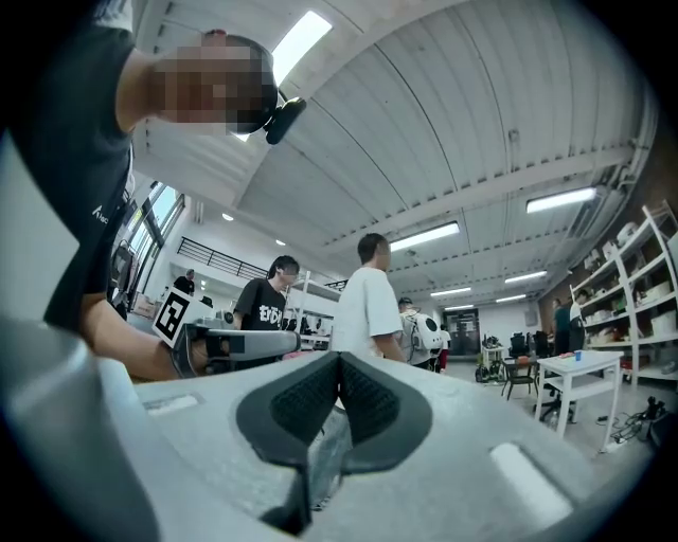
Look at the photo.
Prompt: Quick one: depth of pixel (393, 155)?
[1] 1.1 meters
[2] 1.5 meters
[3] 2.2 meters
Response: [2]

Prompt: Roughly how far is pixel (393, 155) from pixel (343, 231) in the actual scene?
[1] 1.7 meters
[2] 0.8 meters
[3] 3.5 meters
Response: [1]

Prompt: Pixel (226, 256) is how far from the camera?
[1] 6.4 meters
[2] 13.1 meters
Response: [1]

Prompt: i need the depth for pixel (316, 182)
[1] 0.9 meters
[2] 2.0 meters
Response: [2]

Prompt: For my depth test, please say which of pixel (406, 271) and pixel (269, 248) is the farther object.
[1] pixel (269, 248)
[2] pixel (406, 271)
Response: [1]

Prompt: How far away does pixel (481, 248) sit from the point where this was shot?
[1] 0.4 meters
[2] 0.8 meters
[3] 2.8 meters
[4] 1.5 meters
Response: [3]

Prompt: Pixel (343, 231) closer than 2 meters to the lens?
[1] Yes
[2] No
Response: [2]

